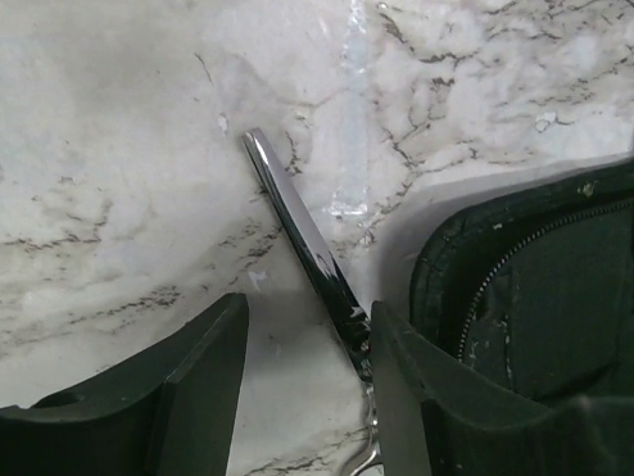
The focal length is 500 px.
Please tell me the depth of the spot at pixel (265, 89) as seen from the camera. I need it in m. 0.135 m
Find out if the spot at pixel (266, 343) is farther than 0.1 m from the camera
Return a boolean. true
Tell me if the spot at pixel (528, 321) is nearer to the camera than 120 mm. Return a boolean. false
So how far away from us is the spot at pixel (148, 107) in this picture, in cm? 13.0 cm
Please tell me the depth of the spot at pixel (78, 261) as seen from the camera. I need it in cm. 13.8 cm
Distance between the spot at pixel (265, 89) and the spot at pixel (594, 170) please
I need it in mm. 109 mm
